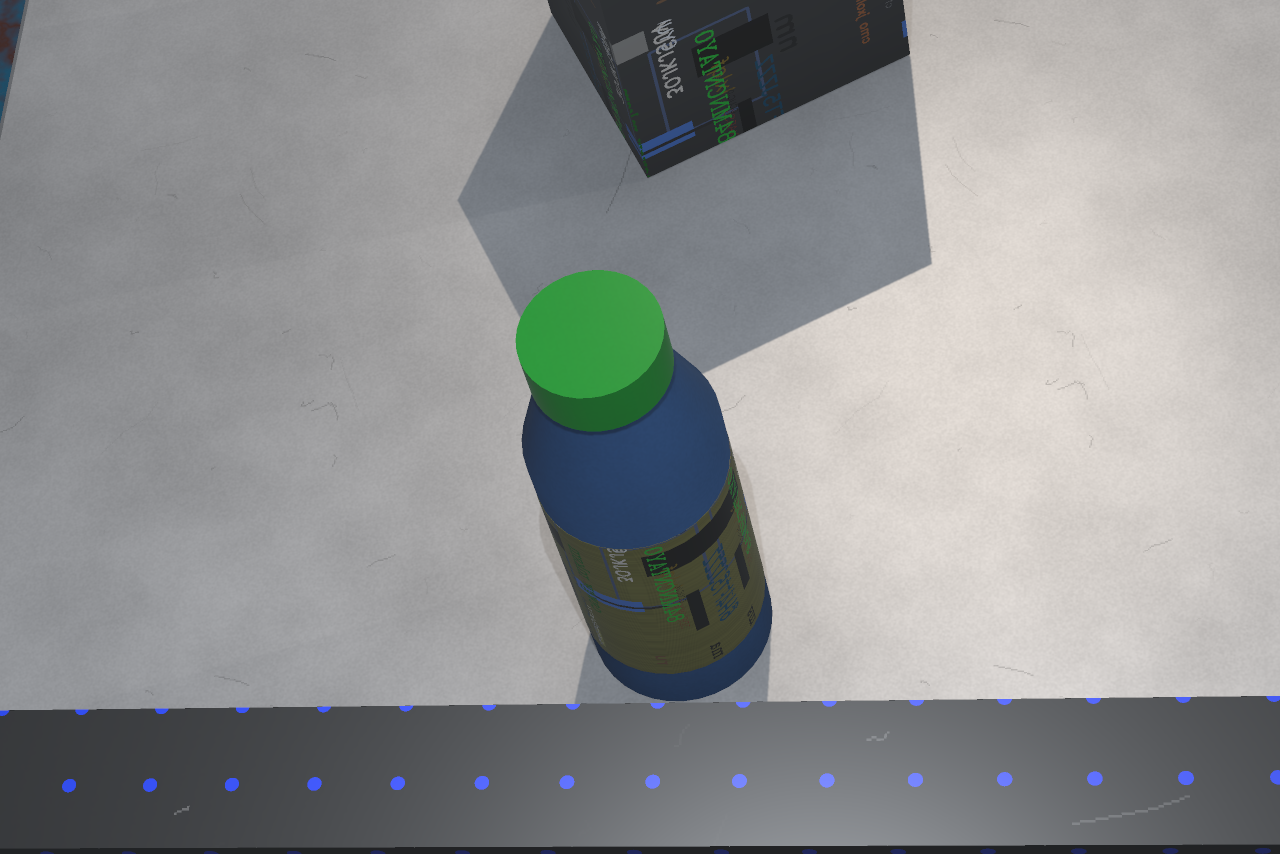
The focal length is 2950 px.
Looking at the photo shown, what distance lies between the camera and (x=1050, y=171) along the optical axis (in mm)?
740

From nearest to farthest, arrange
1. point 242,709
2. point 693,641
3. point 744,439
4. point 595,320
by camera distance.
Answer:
point 242,709, point 595,320, point 693,641, point 744,439

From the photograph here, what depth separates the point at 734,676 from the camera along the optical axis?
68.0cm

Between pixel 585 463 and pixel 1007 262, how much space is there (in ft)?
0.566

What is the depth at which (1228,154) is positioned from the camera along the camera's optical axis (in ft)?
2.409

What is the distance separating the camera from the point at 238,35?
0.804 m

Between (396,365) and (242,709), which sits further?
(396,365)

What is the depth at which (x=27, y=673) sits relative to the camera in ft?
2.341

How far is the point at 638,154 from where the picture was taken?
2.473 ft

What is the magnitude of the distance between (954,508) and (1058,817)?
33.1cm

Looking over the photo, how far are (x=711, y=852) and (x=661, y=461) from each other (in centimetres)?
23.0

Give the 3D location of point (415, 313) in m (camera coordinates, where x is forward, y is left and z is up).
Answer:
(0.749, 0.057, 0.029)

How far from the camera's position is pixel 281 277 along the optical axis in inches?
29.97

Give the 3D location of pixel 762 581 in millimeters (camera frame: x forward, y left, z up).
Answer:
(673, -28, -35)

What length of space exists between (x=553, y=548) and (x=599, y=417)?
129 millimetres

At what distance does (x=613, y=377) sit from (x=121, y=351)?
8.66 inches

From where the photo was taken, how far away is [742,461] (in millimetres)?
712

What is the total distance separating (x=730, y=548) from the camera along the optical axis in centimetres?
63.9

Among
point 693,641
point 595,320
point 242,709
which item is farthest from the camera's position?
point 693,641

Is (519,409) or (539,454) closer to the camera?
(539,454)

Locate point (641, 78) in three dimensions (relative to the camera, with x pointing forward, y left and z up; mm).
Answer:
(725, 0, 86)
